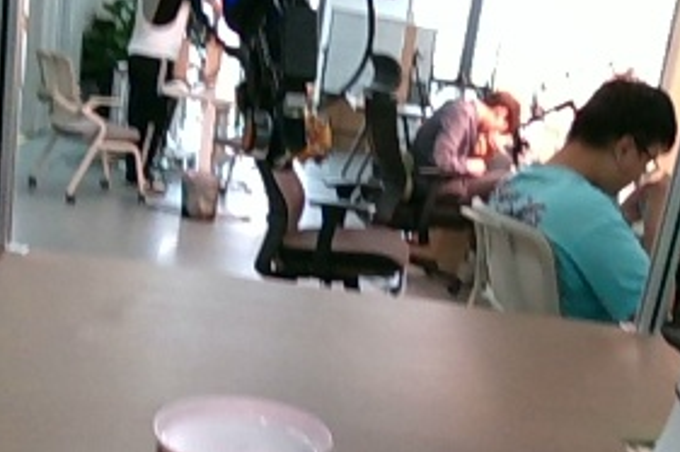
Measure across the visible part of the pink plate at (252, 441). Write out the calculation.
Real size ≈ 18.0 cm
Opposite edges: (158, 441), (332, 441)
Apparent size = 332 - 158 = 174 px
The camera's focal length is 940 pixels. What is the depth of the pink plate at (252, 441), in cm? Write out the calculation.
Depth = focal length × real size / apparent size = 940 × 18.0 / 174 = 97.2 cm
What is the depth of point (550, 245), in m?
2.008
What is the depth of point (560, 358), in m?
1.507
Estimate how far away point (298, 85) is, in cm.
74.2
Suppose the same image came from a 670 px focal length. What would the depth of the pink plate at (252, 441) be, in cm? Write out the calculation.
Depth = focal length × real size / apparent size = 670 × 18.0 / 174 = 69.3 cm
